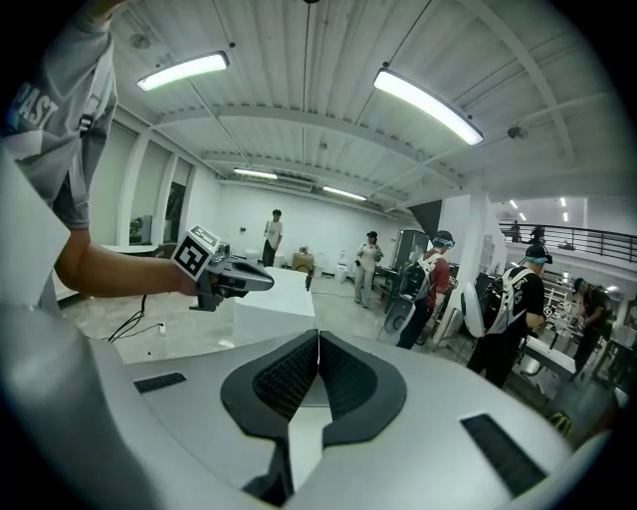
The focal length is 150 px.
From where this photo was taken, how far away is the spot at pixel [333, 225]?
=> approx. 196.8 in
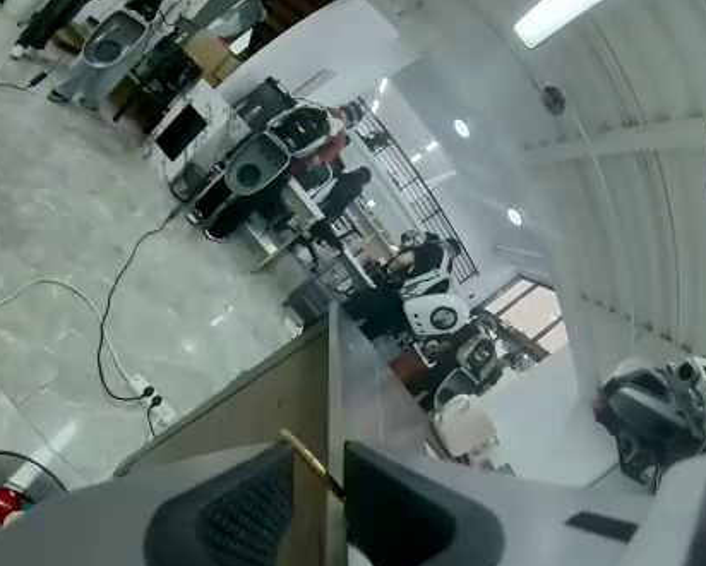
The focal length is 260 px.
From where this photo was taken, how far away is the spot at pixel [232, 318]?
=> approx. 59.0 in
